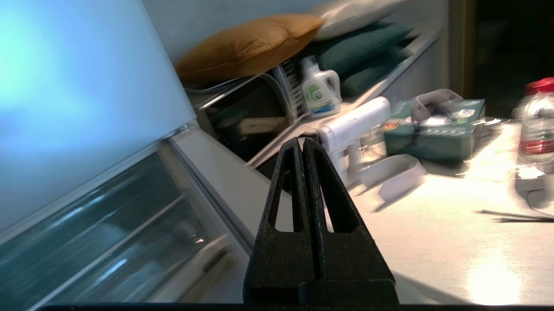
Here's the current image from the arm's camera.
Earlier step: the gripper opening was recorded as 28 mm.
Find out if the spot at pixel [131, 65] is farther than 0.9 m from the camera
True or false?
False
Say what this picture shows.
A black gripper points into a dim, slightly blurred room with cushions on a ledge, a white bottle, a green box and other items on a pale surface.
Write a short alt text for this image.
A black gripper in front of a cluttered pale counter, with cushions piled behind it.
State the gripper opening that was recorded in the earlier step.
28 mm
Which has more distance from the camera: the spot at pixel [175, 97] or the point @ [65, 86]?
The spot at pixel [175, 97]
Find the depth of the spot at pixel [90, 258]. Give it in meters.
0.577 m
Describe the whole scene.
The view is tilted and a little blurred, with a black gripper in the lower middle. On the left is a large pale bluish panel above glassy shelves or drawers, and an orange-brown cushion, dark green cushions and a pale one lie near the top. To the right, a pale surface holds a green box with a grey item on top, a white object and a clear bottle with a red cap, and a white bottle stands further back.
